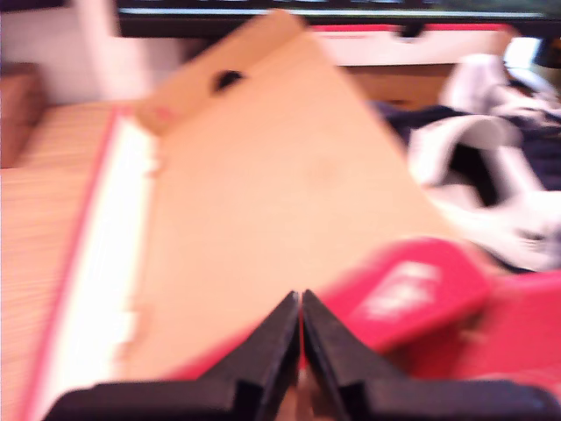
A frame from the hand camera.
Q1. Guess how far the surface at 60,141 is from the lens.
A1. about 0.442 m

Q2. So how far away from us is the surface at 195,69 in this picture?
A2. about 0.405 m

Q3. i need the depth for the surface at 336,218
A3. about 0.205 m

